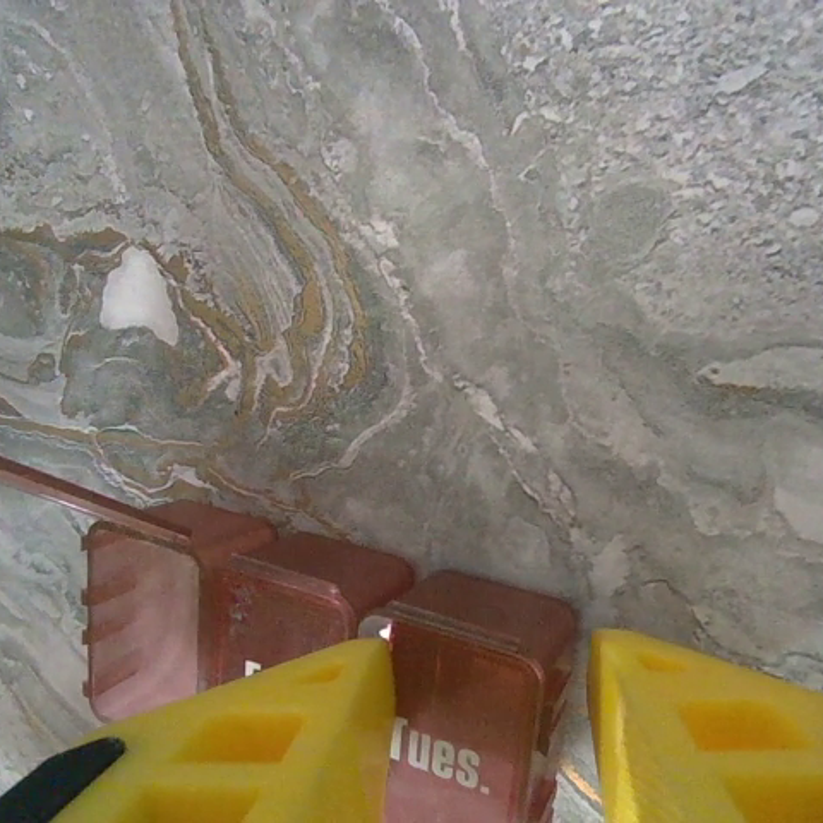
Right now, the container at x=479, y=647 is 0.5 cm from the gripper tips.
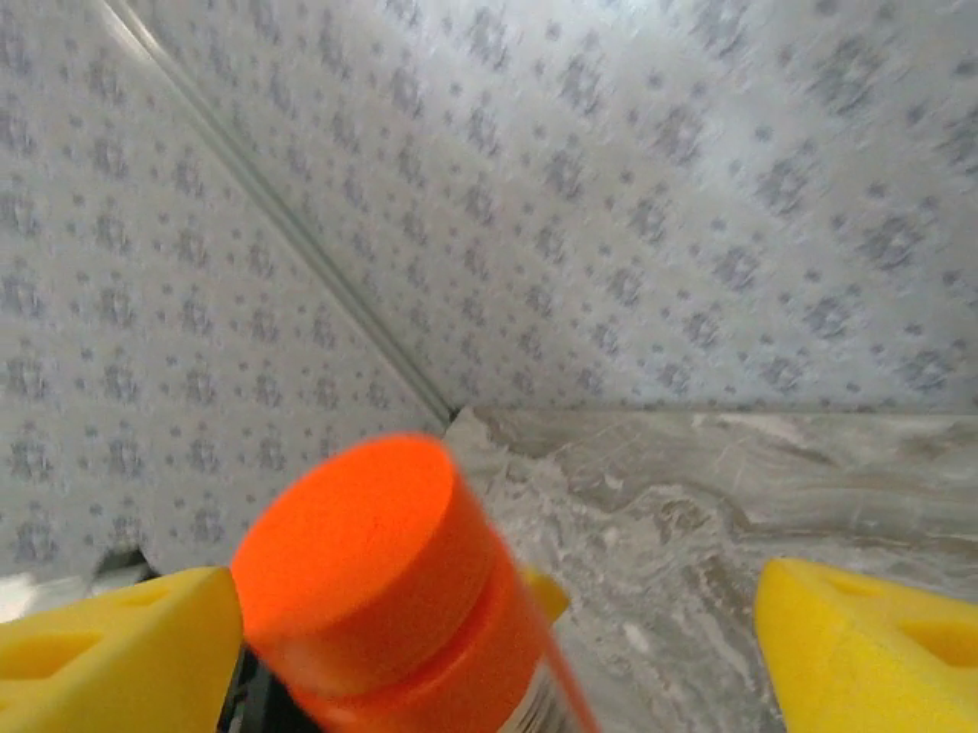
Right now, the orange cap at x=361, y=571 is 2.3 cm from the gripper tips.
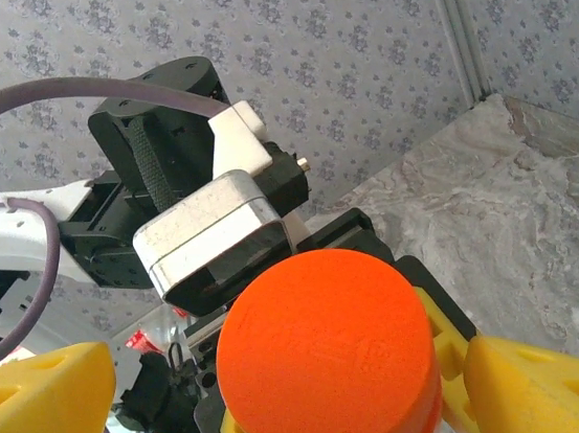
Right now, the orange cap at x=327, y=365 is 1.1 cm from the gripper tips.
